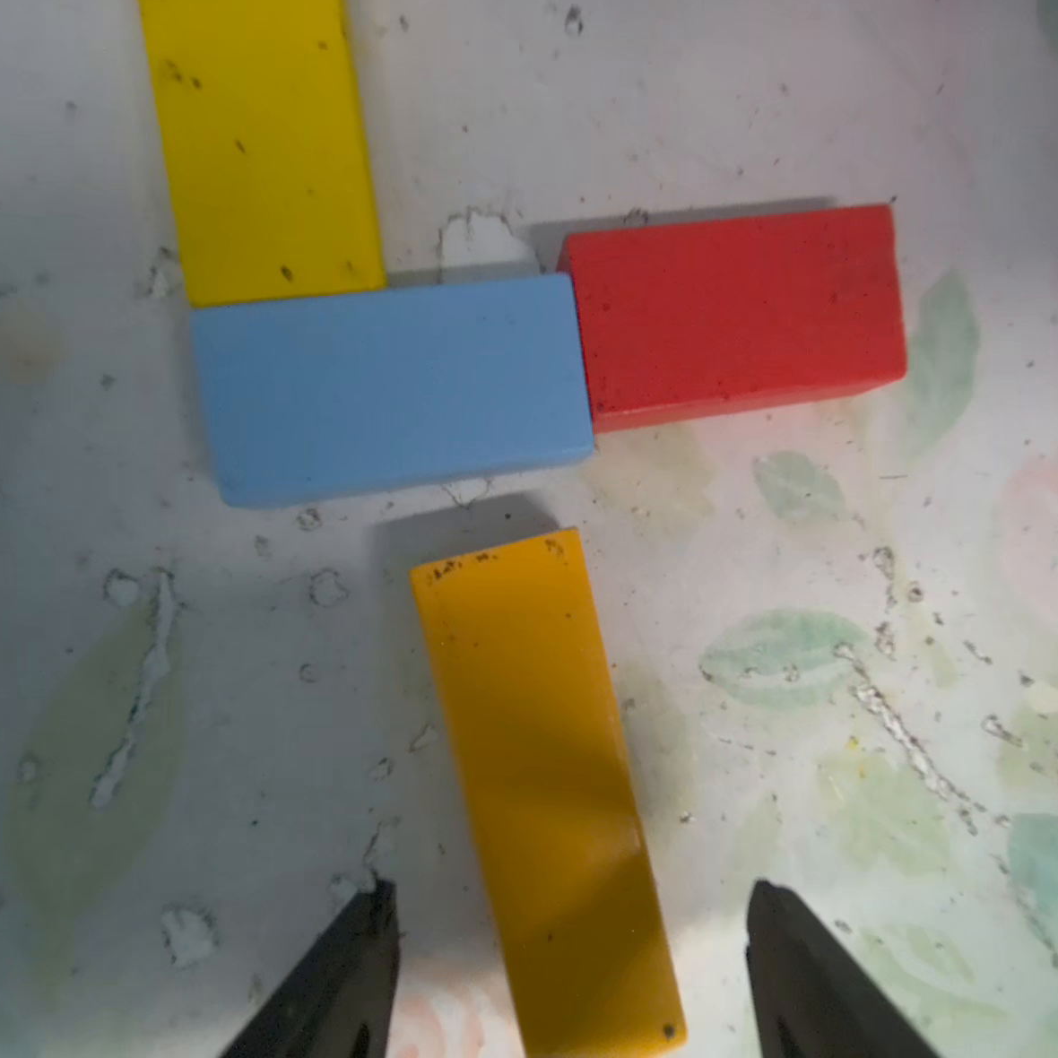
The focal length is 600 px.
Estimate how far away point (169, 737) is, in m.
0.104
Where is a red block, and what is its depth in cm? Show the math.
Location: (740, 313)
Edges: (580, 334), (901, 296)
Size in the image = √((901 − 580)² + (334 − 296)²) = 323 px
Actual size ≈ 5.7 cm
Depth = focal length × actual size / size in the image = 600 × 5.7 / 323 = 10.6 cm
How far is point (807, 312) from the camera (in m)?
0.104
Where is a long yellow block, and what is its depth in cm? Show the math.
Location: (262, 140)
Edges: (163, 151), (362, 118)
Size in the image = √((362 − 163)² + (151 − 118)²) = 202 px
Actual size ≈ 2.9 cm
Depth = focal length × actual size / size in the image = 600 × 2.9 / 202 = 8.6 cm
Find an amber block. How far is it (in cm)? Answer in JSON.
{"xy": [542, 774], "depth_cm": 9.5}
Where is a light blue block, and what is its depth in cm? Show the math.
Location: (391, 388)
Edges: (201, 413), (583, 362)
Size in the image = √((583 − 201)² + (413 − 362)²) = 385 px
Actual size ≈ 5.9 cm
Depth = focal length × actual size / size in the image = 600 × 5.9 / 385 = 9.2 cm
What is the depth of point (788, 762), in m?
0.122
